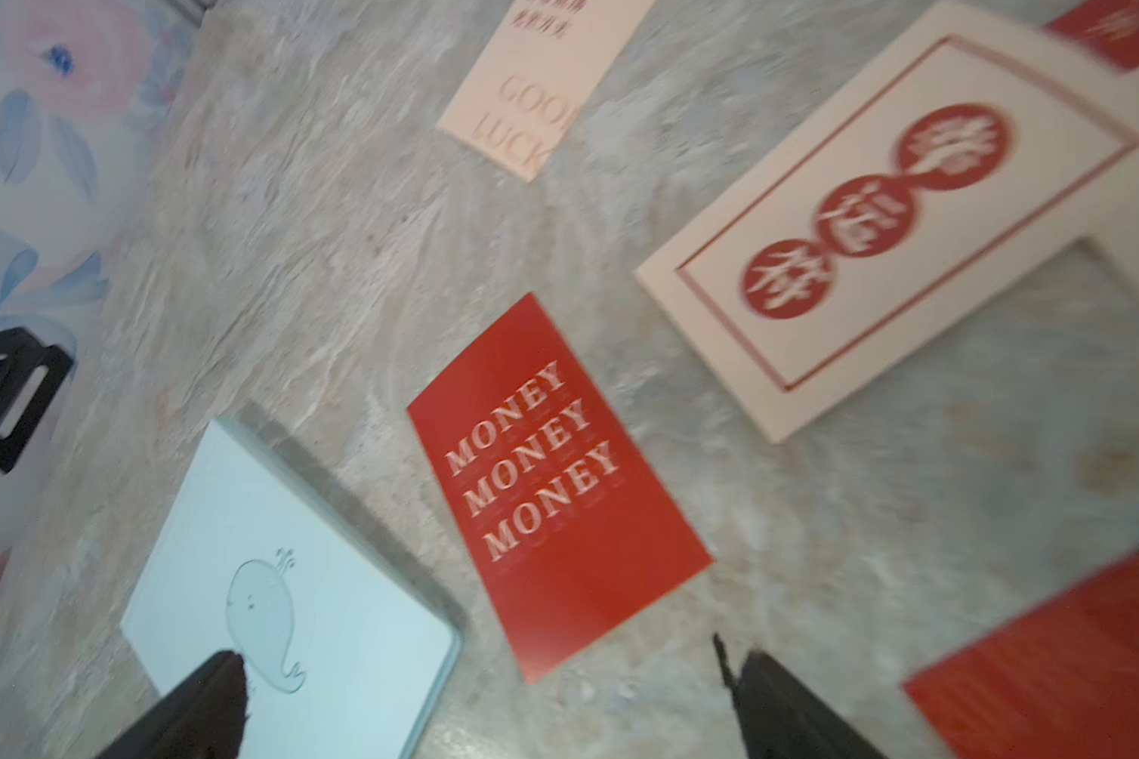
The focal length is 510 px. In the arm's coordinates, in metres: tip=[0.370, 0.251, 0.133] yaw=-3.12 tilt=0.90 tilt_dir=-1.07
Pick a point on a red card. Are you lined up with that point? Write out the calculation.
Red card: pixel (579, 535)
Where the gripper would land if lowered straight down: (664, 618)
Error right in the image ≈ -0.032 m
Error up in the image ≈ 0.030 m
Image right, in the arm's axes = (cos(yaw), sin(yaw)) = (cos(-3.12), sin(-3.12)) = (-1.000, -0.022)
Image up, in the arm's axes = (-sin(yaw), cos(yaw)) = (0.022, -1.000)
Move = error right × image right + error up × image up = -0.032 × (-1.000, -0.022) + 0.030 × (0.022, -1.000) = (0.033, -0.029) m
New position = tip + move = (0.370, 0.251) + (0.033, -0.029) = (0.403, 0.222) m
Distance to move = √(0.033² + (-0.029)²) = 0.044 m
Lined up (within 0.02 m)? 0.044 ≥ 0.02, so no
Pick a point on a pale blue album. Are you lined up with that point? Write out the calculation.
Pale blue album: pixel (262, 579)
Where the gripper would land if lowered straight down: (664, 618)
Error right in the image ≈ -0.222 m
Error up in the image ≈ 0.009 m
Image right, in the arm's axes = (cos(yaw), sin(yaw)) = (cos(-3.12), sin(-3.12)) = (-1.000, -0.022)
Image up, in the arm's axes = (-sin(yaw), cos(yaw)) = (0.022, -1.000)
Move = error right × image right + error up × image up = -0.222 × (-1.000, -0.022) + 0.009 × (0.022, -1.000) = (0.222, -0.004) m
New position = tip + move = (0.370, 0.251) + (0.222, -0.004) = (0.592, 0.247) m
Distance to move = √(0.222² + (-0.004)²) = 0.222 m
Lined up (within 0.02 m)? 0.222 ≥ 0.02, so no
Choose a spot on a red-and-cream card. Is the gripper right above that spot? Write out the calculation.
Red-and-cream card: pixel (977, 148)
Where the gripper would land if lowered straight down: (664, 618)
Error right in the image ≈ 0.123 m
Error up in the image ≈ 0.148 m
Image right, in the arm's axes = (cos(yaw), sin(yaw)) = (cos(-3.12), sin(-3.12)) = (-1.000, -0.022)
Image up, in the arm's axes = (-sin(yaw), cos(yaw)) = (0.022, -1.000)
Move = error right × image right + error up × image up = 0.123 × (-1.000, -0.022) + 0.148 × (0.022, -1.000) = (-0.120, -0.151) m
New position = tip + move = (0.370, 0.251) + (-0.120, -0.151) = (0.250, 0.100) m
Distance to move = √((-0.120)² + (-0.151)²) = 0.193 m
Lined up (within 0.02 m)? 0.193 ≥ 0.02, so no
